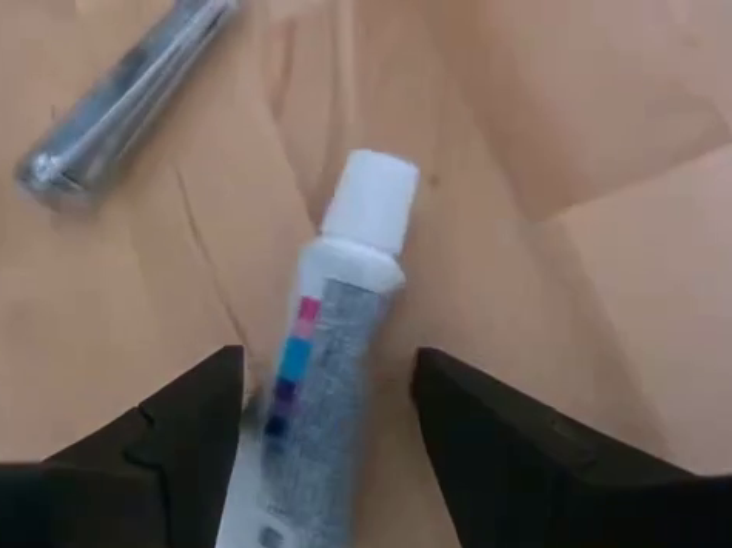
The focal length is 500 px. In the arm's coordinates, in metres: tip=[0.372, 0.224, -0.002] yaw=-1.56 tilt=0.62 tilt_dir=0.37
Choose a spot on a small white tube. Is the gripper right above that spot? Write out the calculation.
Small white tube: at (325, 333)
Going straight down, the gripper lands at: (341, 363)
Offset right in the image ≈ -0.001 m
Offset up in the image ≈ 0.005 m
Image right, in the arm's axes = (cos(yaw), sin(yaw)) = (cos(-1.56), sin(-1.56)) = (0.011, -1.000)
Image up, in the arm's axes = (-sin(yaw), cos(yaw)) = (1.000, 0.011)
Move = offset right * image right + offset up * image up = -0.001 * (0.011, -1.000) + 0.005 * (1.000, 0.011) = (0.005, 0.001) m
Target = tip + move = (0.372, 0.224) + (0.005, 0.001) = (0.377, 0.225) m
Length of the move = sqrt(0.005^2 + 0.001^2) = 0.005 m
Lined up (within 0.02 m)? 0.005 < 0.02, so yes
